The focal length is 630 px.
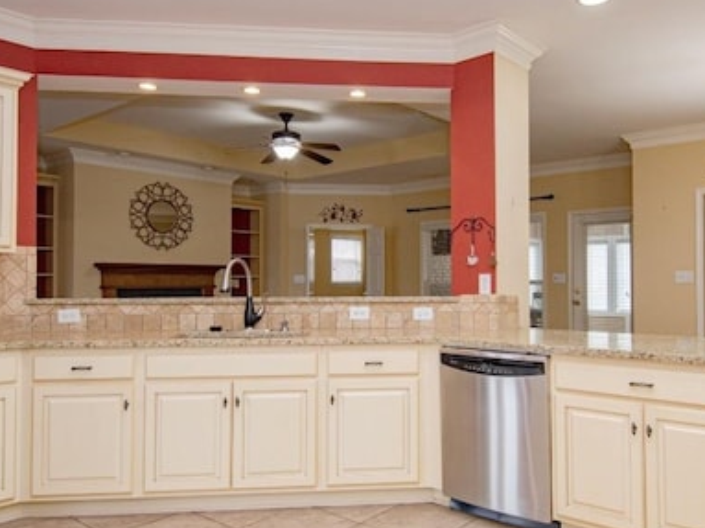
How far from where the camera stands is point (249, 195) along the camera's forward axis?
30.5 ft

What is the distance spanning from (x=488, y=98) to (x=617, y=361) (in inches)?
70.2

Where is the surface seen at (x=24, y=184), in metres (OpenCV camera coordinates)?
(-1.75, -0.42, 3.56)

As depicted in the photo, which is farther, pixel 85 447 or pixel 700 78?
pixel 700 78

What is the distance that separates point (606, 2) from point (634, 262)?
11.3 feet

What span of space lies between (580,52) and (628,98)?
117 cm

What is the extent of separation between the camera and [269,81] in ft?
12.4

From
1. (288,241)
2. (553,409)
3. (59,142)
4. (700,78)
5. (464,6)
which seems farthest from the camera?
(288,241)

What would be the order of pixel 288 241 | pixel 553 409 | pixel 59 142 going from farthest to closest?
pixel 288 241
pixel 59 142
pixel 553 409

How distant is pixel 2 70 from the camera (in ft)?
11.0

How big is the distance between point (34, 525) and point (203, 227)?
207 inches

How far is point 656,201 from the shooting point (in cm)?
586

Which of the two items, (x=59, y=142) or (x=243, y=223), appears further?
(x=243, y=223)

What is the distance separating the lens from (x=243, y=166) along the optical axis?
7.70 meters

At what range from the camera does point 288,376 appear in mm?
3147

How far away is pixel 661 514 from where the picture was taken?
236 centimetres

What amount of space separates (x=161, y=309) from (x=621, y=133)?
4.55m

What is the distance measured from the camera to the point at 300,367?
315 cm

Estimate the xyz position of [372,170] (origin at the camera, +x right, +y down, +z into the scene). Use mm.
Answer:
(261, -1142, 7698)

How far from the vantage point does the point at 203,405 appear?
3.12 m

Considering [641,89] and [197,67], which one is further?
[641,89]

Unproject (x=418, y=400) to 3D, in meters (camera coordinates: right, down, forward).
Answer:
(0.34, 0.69, 3.16)

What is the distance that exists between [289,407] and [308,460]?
0.92ft
